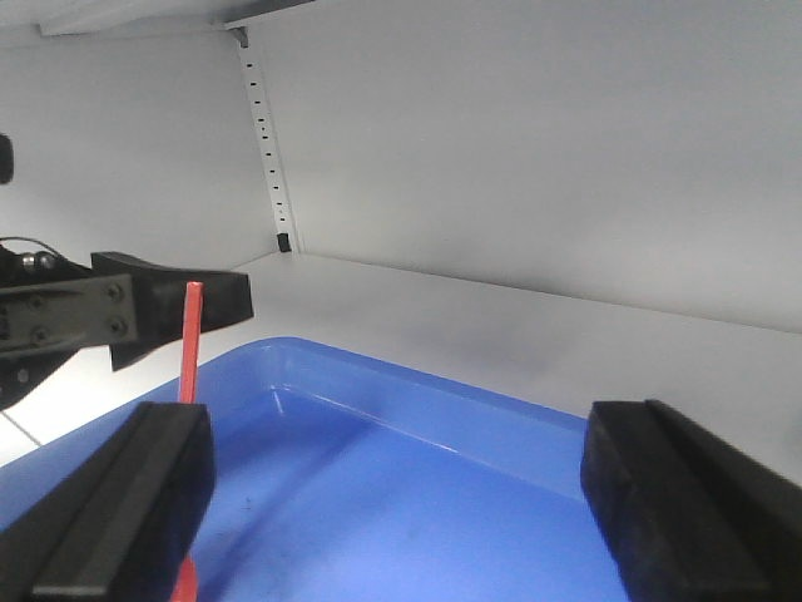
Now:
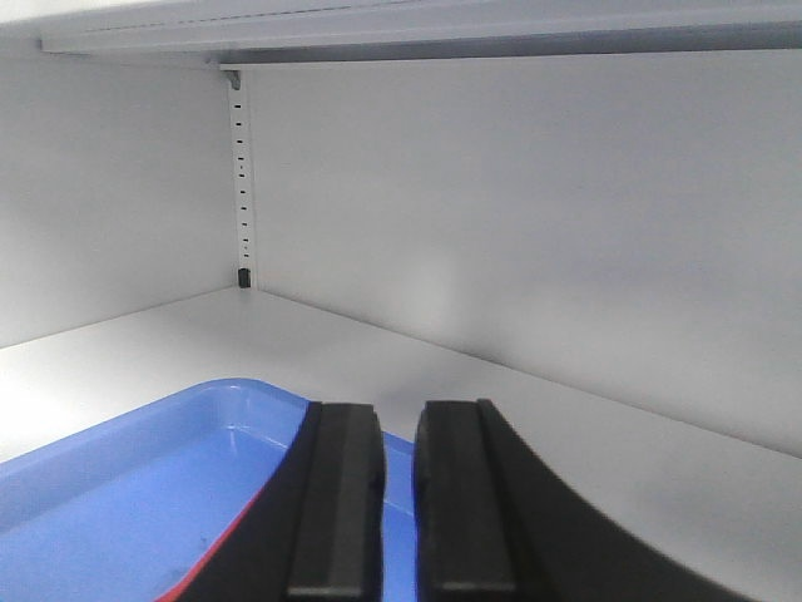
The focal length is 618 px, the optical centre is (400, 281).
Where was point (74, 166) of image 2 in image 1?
[94, 149]
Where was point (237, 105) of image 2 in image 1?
[249, 64]
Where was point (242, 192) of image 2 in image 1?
[268, 154]
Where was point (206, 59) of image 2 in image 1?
[209, 20]
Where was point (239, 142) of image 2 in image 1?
[257, 103]
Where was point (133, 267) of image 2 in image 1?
[171, 245]
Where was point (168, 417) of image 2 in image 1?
[208, 384]
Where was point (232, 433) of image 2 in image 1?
[276, 393]
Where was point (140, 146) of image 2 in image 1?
[158, 120]
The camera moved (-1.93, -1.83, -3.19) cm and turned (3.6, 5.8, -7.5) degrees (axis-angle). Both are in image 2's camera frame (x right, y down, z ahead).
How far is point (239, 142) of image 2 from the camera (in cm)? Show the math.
Same point in image 1: (257, 103)
Lens distortion: small
Without the rotation = (257, 103) rotated by (-3.6, -5.8, 7.5) degrees = (215, 119)
Shift in x = 215 - 239 = -24 px
Pixels from centre = 215 - 400 = -185 px
Depth = (focal length · move right - pixels from centre · move ahead) / shift = (618 · (-1.93) - (-185) · (-3.19)) / (-24) = (-1192.74 - 590.15) / (-24) = -1782.89 / (-24) = 74.3 cm
